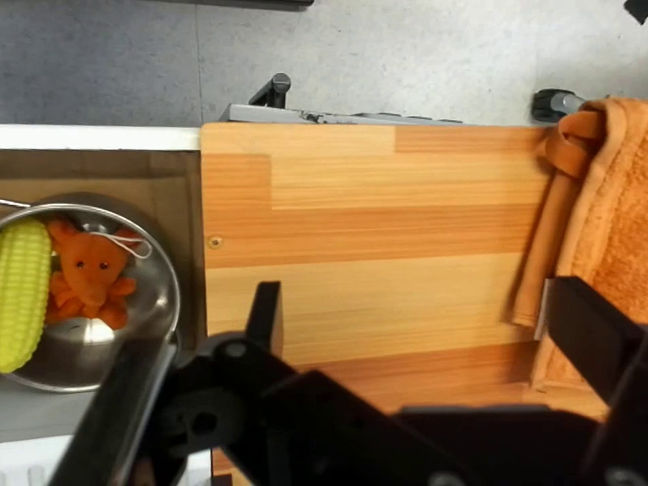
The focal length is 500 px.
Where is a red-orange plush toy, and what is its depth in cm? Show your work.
Position in the image: (90, 289)
Edges: (87, 317), (94, 233)
Apparent size = √((94 - 87)² + (317 - 233)²) = 84 px
Physical size ≈ 5.2 cm
Depth = focal length · physical size / apparent size = 500 · 5.2 / 84 = 31.0 cm
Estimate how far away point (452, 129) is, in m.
0.28
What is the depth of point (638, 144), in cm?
29.6
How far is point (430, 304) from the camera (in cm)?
29.5
